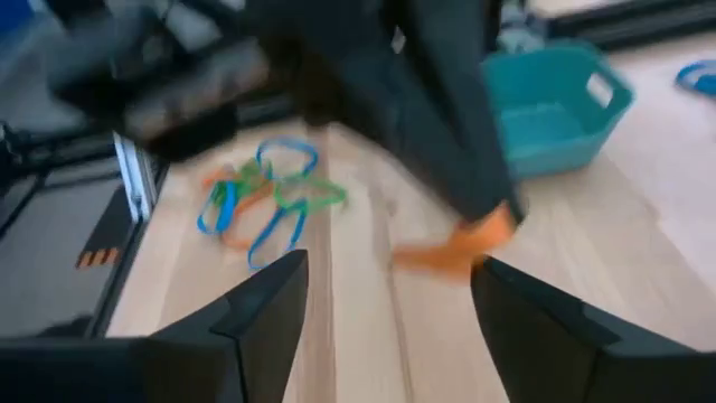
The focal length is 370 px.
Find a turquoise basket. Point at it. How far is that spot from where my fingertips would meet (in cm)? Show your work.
Where the fingertips would meet: pixel (394, 265), depth ≈ 10.9 cm
Turquoise basket: pixel (561, 95), depth ≈ 32.8 cm
Forward = object depth - fingertip depth = 32.8 - 10.9 = 21.9 cm
Right of the fingertips ≈ 17.2 cm
Down from the fingertips ≈ -11.7 cm
Straight-line distance = √(forward² + right² + down²) = √(21.9² + 17.2² + (-11.7)²) = 30.2 cm
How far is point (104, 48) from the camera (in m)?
0.09
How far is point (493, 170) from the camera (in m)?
0.09
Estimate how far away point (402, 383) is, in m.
0.22
